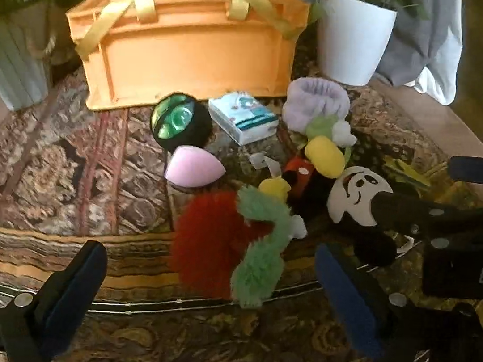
> Suppose the lilac wristband is to be moved into the pink egg-shaped sponge's column of the photo. Is the needed shift toward the right?
[a] no
[b] yes
[a]
> If you reflected this image in a mirror held along its bottom edge, would the reflection show the pink egg-shaped sponge to the left or right of the lilac wristband?
[a] right
[b] left
[b]
> If the image were displayed upside down on a monitor, which of the lilac wristband or the pink egg-shaped sponge would a viewer see further up the screen?
[a] the lilac wristband
[b] the pink egg-shaped sponge
[b]
